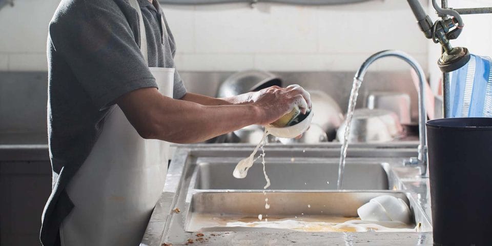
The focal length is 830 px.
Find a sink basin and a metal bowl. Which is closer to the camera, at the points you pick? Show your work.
Sink basin: pixel (283, 209), depth ≈ 201.5 cm
Metal bowl: pixel (372, 126), depth ≈ 262.0 cm
Compare the depths: 201.5 < 262.0
Closer to the camera: sink basin
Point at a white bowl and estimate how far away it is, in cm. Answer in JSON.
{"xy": [385, 210], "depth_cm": 187.3}
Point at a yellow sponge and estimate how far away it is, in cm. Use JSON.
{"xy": [287, 118], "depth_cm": 178.5}
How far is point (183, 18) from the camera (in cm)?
317.6
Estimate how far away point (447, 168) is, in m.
1.39
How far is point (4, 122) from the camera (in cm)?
308.4
